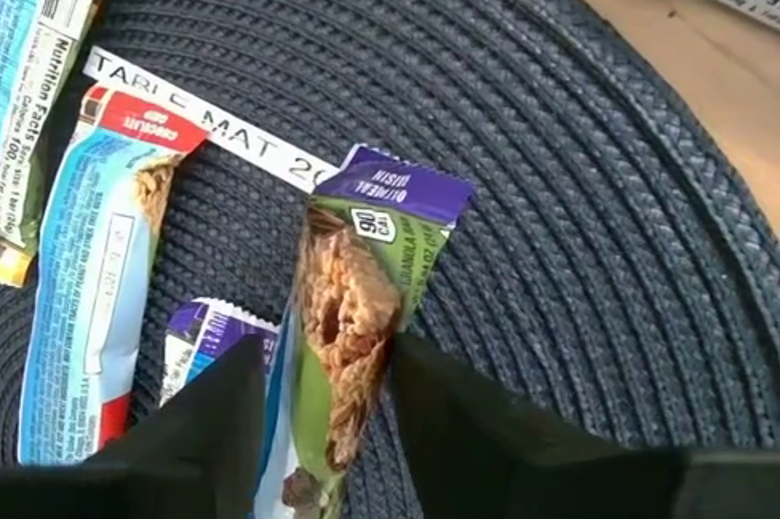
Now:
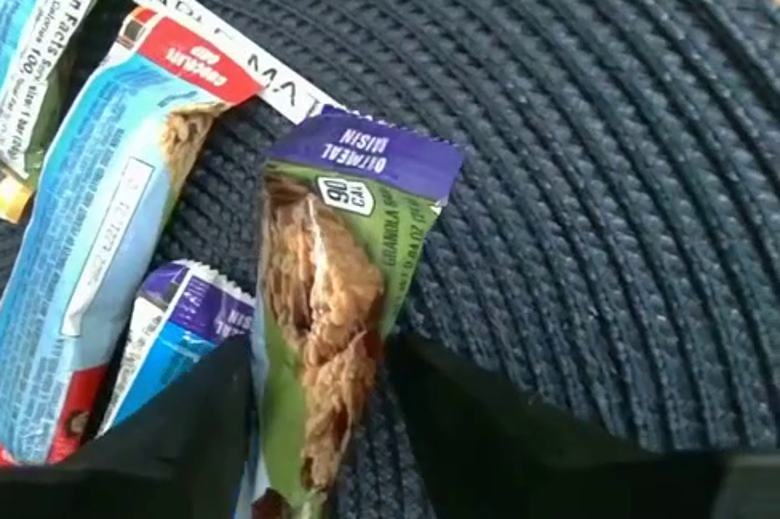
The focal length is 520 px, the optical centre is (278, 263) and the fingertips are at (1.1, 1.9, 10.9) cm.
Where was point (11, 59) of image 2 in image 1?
out of view
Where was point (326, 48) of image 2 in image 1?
[267, 97]
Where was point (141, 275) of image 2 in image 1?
[142, 310]
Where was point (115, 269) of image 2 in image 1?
[120, 309]
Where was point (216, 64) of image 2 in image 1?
[166, 122]
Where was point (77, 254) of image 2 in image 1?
[85, 303]
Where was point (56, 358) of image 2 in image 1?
[85, 395]
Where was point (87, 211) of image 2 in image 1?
[85, 266]
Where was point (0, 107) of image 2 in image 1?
out of view
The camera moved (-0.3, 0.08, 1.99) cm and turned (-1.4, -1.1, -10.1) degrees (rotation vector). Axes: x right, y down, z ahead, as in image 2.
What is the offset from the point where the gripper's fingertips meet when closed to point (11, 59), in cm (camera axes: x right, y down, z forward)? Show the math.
In image 1: out of view, so can't triangulate
Depth ≈ 12.0 cm
Right of the camera = (x - centre x) × depth / focal length = (11 - 278) × 12.0 / 520 = -6.2 cm
Down from the camera = (y - centre y) × depth / focal length = (59 - 263) × 12.0 / 520 = -4.7 cm
From the fingertips = (right, down, depth) - fingertips = (-6.2, -4.7, 12.0) - (1.1, 1.9, 10.9) = (-7.3, -6.6, 1.1) cm
Would the fingertips close on that exact spot? no
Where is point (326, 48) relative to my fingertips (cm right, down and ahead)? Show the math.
In image 1: (267, 97)
Lens distortion: small
Without the rotation = (267, 97) rotated by (1.4, 1.1, 10.1) degrees = (308, 84)
Disparity in y = 84 - 48 = 36 px
Pixels from centre = 84 - 263 = -179 px
Depth = (focal length × move down - pixels from centre × move ahead) / disparity = (520 × 0.08 - (-179) × 1.99) / 36 = (41.6 - (-356.21)) / 36 = 397.81 / 36 = 11.1 cm
Right of the camera = (x - centre x) × depth / focal length = (326 - 278) × 11.1 / 520 = 1.0 cm
Down from the camera = (y - centre y) × depth / focal length = (48 - 263) × 11.1 / 520 = -4.6 cm
From the fingertips = (right, down, depth) - fingertips = (1.0, -4.6, 11.1) - (1.1, 1.9, 10.9) = (-0.1, -6.5, 0.2) cm
Would the fingertips close on that exact spot? no
